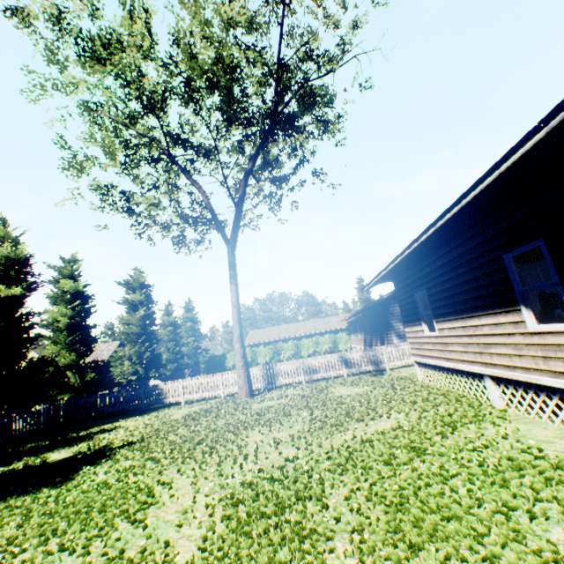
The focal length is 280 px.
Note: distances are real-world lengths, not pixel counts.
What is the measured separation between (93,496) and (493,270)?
9.86 m

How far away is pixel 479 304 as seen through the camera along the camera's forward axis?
6.99 meters

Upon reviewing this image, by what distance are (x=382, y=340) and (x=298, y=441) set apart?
17.9 metres

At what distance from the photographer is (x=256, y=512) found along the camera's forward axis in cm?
430

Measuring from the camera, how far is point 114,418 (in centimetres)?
1600

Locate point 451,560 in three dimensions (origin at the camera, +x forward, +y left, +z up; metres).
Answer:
(2.89, -1.74, -2.86)

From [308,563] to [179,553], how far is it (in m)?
1.82

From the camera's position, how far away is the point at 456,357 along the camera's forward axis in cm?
858

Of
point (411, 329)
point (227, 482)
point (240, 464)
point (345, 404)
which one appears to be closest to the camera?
point (227, 482)

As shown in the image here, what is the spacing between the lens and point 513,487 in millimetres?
3764

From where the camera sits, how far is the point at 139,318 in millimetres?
30656

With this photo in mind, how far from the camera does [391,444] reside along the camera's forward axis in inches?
234

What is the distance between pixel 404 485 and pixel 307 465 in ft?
6.11

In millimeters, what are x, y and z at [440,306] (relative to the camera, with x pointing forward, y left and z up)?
(8977, -5035, -771)

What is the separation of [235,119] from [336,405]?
15.5 m

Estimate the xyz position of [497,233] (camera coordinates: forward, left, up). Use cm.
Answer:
(598, -457, 102)

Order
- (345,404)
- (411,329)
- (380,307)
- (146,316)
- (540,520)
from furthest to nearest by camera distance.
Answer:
1. (146,316)
2. (380,307)
3. (411,329)
4. (345,404)
5. (540,520)

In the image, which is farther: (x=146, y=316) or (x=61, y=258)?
(x=146, y=316)

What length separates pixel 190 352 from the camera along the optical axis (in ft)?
146

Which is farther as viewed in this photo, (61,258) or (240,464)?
(61,258)

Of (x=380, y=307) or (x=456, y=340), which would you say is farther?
(x=380, y=307)

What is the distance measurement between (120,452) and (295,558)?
305 inches

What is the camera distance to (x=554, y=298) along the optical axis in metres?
12.1
